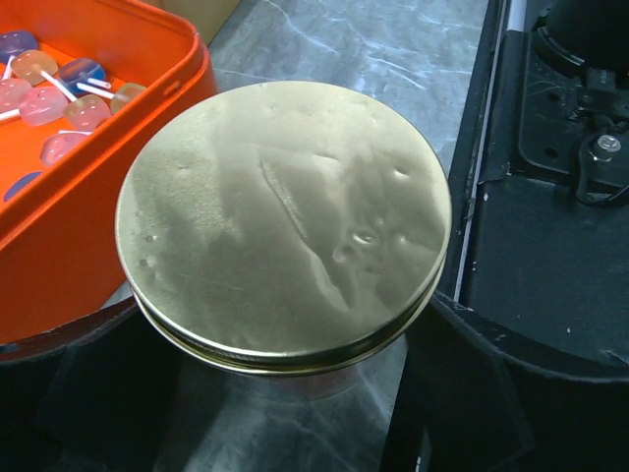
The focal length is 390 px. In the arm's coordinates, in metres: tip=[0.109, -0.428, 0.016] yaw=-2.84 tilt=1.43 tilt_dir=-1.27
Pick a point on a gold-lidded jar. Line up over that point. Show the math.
Gold-lidded jar: at (282, 215)
Where the gripper would land: (297, 284)
Offset right in the image ~ -0.003 m
Offset up in the image ~ -0.012 m (measured parallel to the ground, though from here the point appears above the landing spot)
Image right, in the arm's axes = (cos(yaw), sin(yaw)) = (cos(-2.84), sin(-2.84)) = (-0.955, -0.297)
Image up, in the arm's axes = (-sin(yaw), cos(yaw)) = (0.297, -0.955)
Move = offset right * image right + offset up * image up = -0.003 * (-0.955, -0.297) + (-0.012) * (0.297, -0.955) = (-0.001, 0.012) m
New position = tip + move = (0.109, -0.428) + (-0.001, 0.012) = (0.108, -0.416) m
Distance to move = sqrt((-0.001)**2 + 0.012**2) = 0.012 m
Lined up before the move (within 0.02 m)? 0.012 < 0.02, so yes
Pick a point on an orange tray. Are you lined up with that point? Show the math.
Orange tray: at (60, 267)
Where the gripper would land: (297, 284)
Offset right in the image ~ -0.077 m
Offset up in the image ~ -0.009 m (measured parallel to the ground, though from here the point appears above the landing spot)
Image right, in the arm's axes = (cos(yaw), sin(yaw)) = (cos(-2.84), sin(-2.84)) = (-0.955, -0.297)
Image up, in the arm's axes = (-sin(yaw), cos(yaw)) = (0.297, -0.955)
Move = offset right * image right + offset up * image up = -0.077 * (-0.955, -0.297) + (-0.009) * (0.297, -0.955) = (0.071, 0.031) m
New position = tip + move = (0.109, -0.428) + (0.071, 0.031) = (0.180, -0.397) m
Distance to move = sqrt(0.071**2 + 0.031**2) = 0.077 m
Lined up (within 0.02 m)? 0.077 >= 0.02, so no
